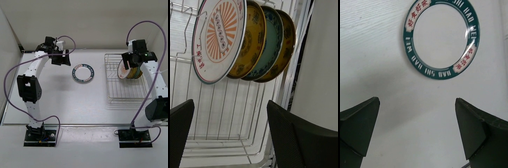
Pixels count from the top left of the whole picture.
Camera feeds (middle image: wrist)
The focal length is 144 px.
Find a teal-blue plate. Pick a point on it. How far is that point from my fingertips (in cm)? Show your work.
Where the fingertips would meet: at (230, 102), depth ≈ 14.9 cm
Teal-blue plate: at (272, 40), depth ≈ 26.8 cm
Ahead = object depth - fingertip depth = 26.8 - 14.9 = 11.9 cm
Right of the fingertips ≈ 7.4 cm
Down from the fingertips ≈ -10.3 cm
Straight-line distance = sqrt(ahead^2 + right^2 + down^2) = sqrt(11.9^2 + 7.4^2 + (-10.3)^2) = 17.4 cm
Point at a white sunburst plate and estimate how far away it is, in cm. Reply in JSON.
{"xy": [219, 37], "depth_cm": 25.1}
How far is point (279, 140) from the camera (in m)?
0.103
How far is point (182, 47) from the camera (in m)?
0.331
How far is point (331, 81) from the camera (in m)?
0.370
